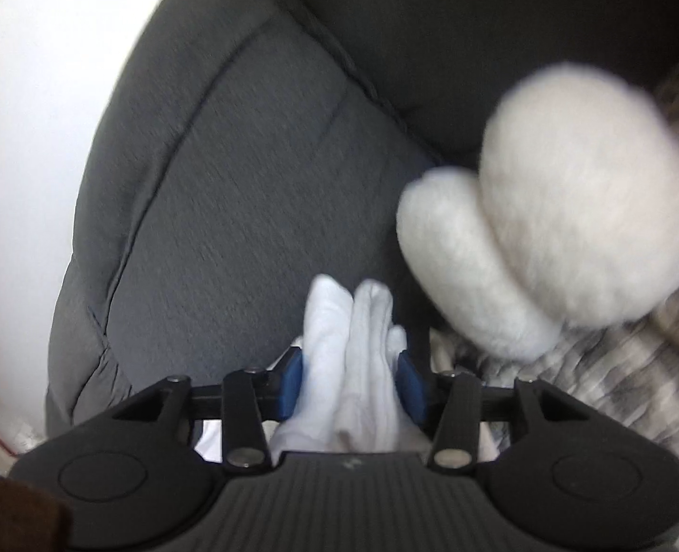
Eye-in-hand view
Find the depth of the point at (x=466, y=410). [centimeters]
7.6 centimeters
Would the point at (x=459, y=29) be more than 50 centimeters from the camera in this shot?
no
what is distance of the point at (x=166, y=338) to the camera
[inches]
13.2 inches
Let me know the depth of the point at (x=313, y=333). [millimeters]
141 millimeters
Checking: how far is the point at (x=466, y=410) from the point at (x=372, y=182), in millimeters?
189 millimeters
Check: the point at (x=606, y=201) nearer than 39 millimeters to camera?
no
